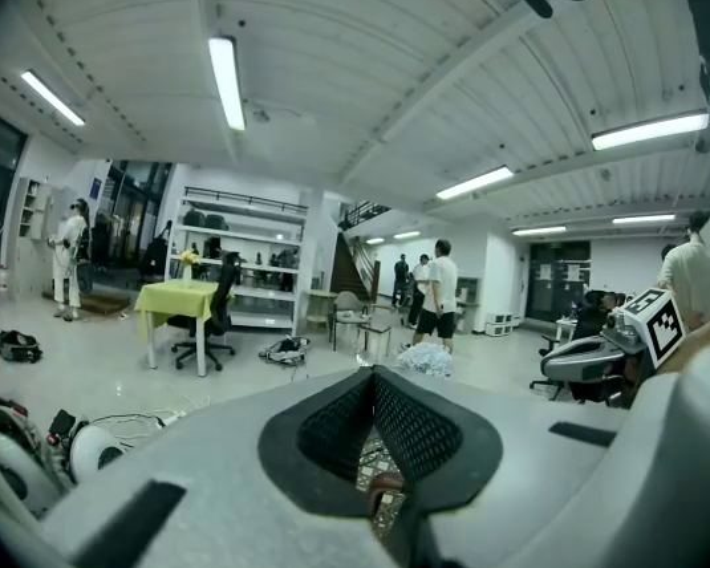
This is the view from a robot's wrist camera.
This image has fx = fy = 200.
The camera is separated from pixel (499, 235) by four hundred eight centimetres.
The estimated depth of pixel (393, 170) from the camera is two hundred ninety-five centimetres.
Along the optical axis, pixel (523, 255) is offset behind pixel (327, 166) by one hundred sixty-six centimetres.
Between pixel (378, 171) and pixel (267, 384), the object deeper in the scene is pixel (378, 171).
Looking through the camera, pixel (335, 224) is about five hundred thirty-five centimetres away.
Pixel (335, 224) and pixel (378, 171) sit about two hundred forty-nine centimetres from each other.
